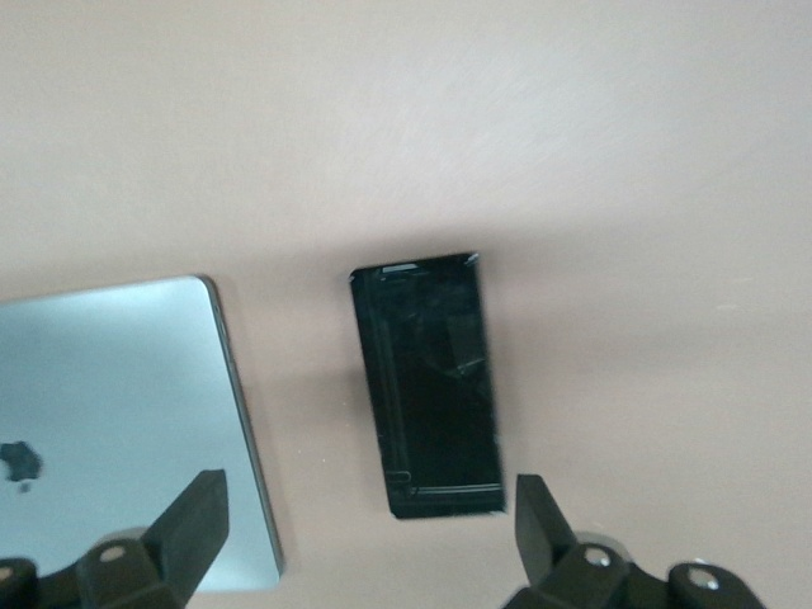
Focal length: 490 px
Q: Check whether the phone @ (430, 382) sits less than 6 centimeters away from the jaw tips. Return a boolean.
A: False
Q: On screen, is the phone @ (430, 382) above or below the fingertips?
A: Above
